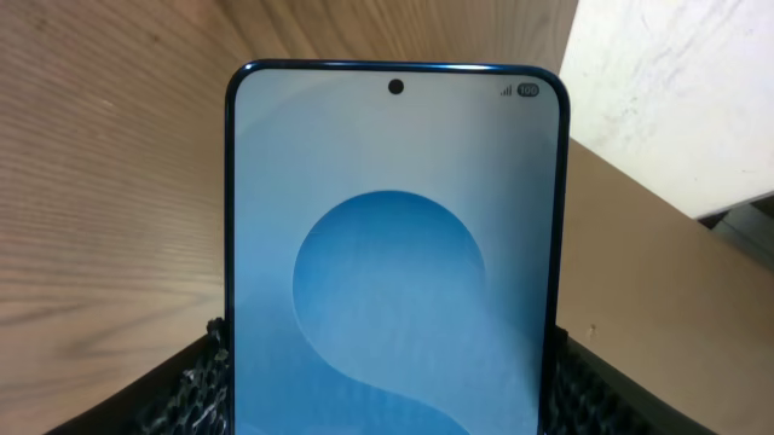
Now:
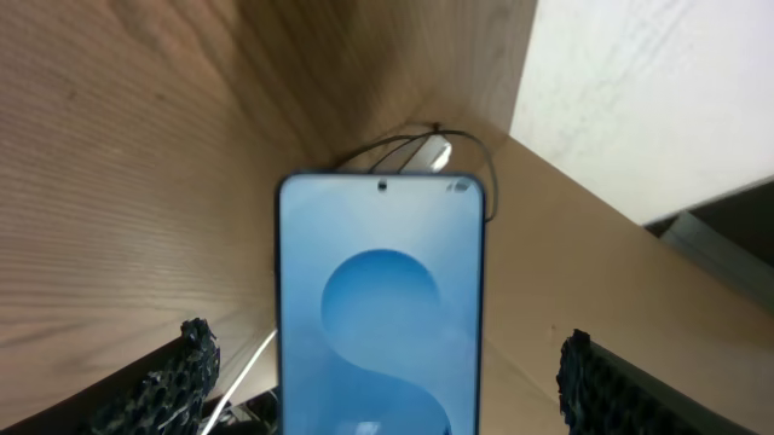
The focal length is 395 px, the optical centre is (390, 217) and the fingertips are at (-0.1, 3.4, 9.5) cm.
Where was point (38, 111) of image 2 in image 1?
[3, 44]
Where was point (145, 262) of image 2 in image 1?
[151, 239]
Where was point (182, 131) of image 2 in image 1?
[183, 84]
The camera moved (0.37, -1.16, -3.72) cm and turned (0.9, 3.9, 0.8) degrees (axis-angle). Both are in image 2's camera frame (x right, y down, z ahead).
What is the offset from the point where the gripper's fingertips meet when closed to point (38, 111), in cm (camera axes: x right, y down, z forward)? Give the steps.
Match in image 1: (3, 44)
Lens distortion: small
With the camera's turn undone = (3, 44) rotated by (-0.9, -3.9, -0.8) degrees = (-53, 45)
Disparity in x = -53 - 38 = -91 px
Pixels from centre = -53 - 390 = -443 px
Depth = (focal length · move right - pixels from centre · move ahead) / disparity = (395 · 0.37 - (-443) · (-3.72)) / (-91) = (146.15 - 1647.96) / (-91) = -1501.81 / (-91) = 16.5 cm
Right of the camera ≈ -14.9 cm
Down from the camera ≈ -4.5 cm
Offset = (right, down, depth) - fingertips = (-14.9, -4.5, 16.5) - (-0.1, 3.4, 9.5) = (-14.8, -7.9, 7.0) cm
Between the fingers? no
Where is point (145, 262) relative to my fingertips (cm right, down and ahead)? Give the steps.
Match in image 1: (151, 239)
Lens distortion: small
With the camera's turn undone = (151, 239) rotated by (-0.9, -3.9, -0.8) degrees = (113, 250)
Disparity in x = 113 - 145 = -32 px
Pixels from centre = 113 - 390 = -277 px
Depth = (focal length · move right - pixels from centre · move ahead) / disparity = (395 · 0.37 - (-277) · (-3.72)) / (-32) = (146.15 - 1030.44) / (-32) = -884.29 / (-32) = 27.6 cm
Right of the camera ≈ -17.3 cm
Down from the camera ≈ 3.2 cm
Offset = (right, down, depth) - fingertips = (-17.3, 3.2, 27.6) - (-0.1, 3.4, 9.5) = (-17.2, -0.2, 18.1) cm
Between the fingers? no
